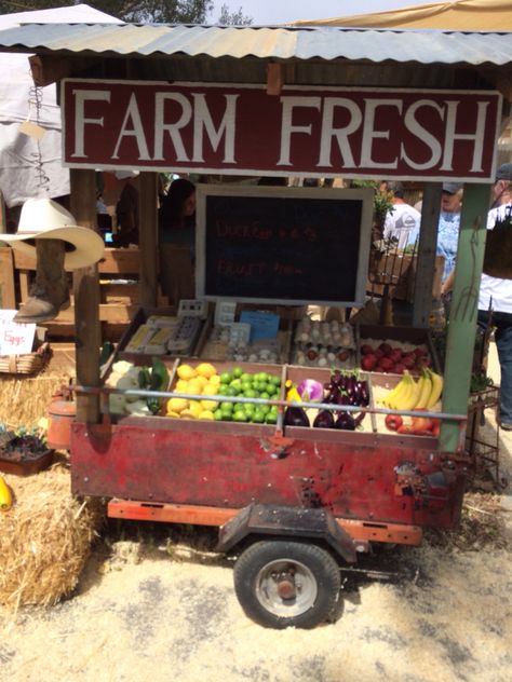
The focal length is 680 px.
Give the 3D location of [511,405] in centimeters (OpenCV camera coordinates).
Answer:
(251, 63, 670)

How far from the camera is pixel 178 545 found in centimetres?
480

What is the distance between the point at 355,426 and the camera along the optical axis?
178 inches

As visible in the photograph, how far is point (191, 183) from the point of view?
764cm

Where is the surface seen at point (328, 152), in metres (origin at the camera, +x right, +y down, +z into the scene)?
(0.41, -1.06, 3.81)

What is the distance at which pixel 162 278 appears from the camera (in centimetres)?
684

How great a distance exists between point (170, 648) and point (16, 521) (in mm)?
1206

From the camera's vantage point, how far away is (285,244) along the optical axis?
6043mm

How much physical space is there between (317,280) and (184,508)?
8.63 feet

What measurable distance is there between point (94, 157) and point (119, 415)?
159 cm

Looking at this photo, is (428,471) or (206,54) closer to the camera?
(206,54)

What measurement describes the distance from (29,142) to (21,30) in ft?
11.2

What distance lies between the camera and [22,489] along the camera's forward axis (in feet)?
15.3

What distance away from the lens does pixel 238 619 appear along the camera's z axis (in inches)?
164

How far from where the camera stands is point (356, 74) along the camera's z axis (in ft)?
16.3

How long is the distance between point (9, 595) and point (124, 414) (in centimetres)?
128

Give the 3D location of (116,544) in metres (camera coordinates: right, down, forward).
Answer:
(-0.98, 1.43, 4.77)

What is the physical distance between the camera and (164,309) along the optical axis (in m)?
6.34

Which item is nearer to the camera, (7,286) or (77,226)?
(77,226)

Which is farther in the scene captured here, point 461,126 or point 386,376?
point 386,376

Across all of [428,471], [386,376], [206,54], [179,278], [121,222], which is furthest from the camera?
[121,222]

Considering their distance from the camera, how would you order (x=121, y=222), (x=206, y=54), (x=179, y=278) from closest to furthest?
(x=206, y=54)
(x=179, y=278)
(x=121, y=222)

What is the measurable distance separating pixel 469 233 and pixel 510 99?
712mm
